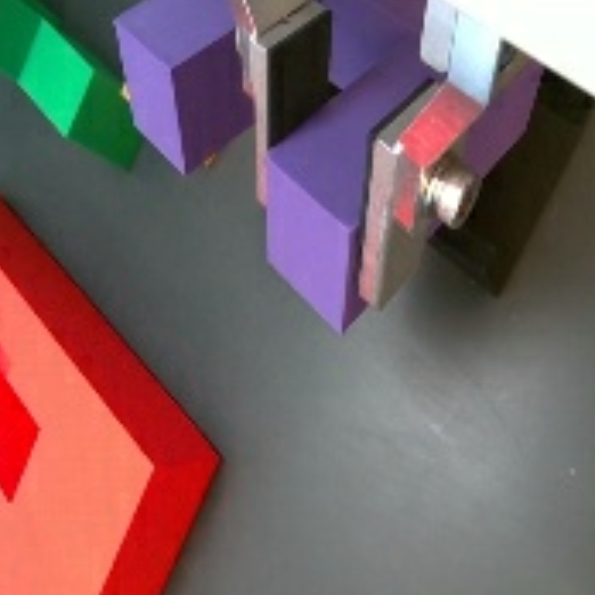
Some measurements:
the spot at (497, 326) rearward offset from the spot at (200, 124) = 3.0 cm
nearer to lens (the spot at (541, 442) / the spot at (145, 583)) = The spot at (541, 442)
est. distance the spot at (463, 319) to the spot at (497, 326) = 1.4 cm
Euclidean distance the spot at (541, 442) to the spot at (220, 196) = 17.8 cm
